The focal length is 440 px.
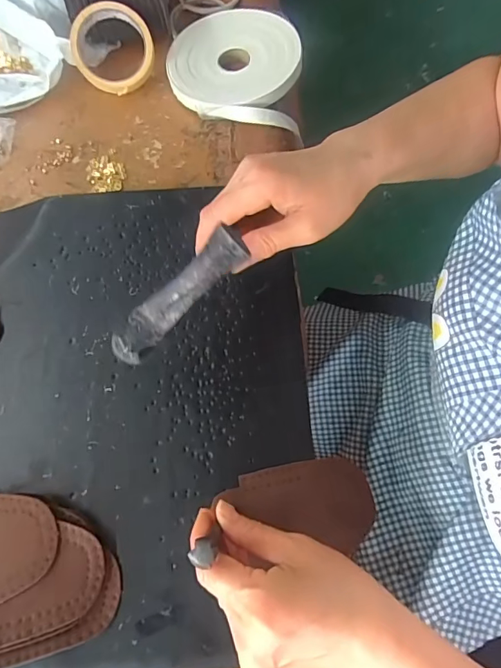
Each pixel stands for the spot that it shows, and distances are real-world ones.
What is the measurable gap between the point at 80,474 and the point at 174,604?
12.1cm

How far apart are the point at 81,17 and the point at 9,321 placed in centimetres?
36.2

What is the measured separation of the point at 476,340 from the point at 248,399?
0.186 metres

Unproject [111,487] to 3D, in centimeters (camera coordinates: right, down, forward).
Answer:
(-11.0, 12.1, 36.2)

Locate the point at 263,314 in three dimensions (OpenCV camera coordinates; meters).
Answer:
(0.012, -0.018, 0.406)

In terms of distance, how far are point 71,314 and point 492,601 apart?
44.4cm

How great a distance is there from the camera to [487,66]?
0.369 metres

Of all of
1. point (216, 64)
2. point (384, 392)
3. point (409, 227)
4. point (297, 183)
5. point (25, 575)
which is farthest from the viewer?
point (409, 227)

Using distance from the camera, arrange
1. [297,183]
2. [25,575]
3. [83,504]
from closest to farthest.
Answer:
[297,183] → [25,575] → [83,504]

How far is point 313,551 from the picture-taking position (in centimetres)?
28.6

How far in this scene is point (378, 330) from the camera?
19.48 inches

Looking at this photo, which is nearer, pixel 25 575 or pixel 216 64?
pixel 25 575

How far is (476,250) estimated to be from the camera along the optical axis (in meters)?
0.295

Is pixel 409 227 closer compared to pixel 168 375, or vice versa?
pixel 168 375

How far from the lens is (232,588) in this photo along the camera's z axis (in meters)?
0.258

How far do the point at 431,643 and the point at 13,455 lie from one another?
1.081ft

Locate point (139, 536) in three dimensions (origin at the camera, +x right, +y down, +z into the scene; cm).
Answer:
(-8.4, 15.3, 35.0)

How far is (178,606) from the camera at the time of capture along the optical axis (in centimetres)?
33.4

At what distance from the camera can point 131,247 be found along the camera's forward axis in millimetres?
437

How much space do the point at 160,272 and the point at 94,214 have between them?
9.9 cm

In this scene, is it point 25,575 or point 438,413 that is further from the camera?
point 438,413

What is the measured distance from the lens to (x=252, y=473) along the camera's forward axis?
1.173 ft

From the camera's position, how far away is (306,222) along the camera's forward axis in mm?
294
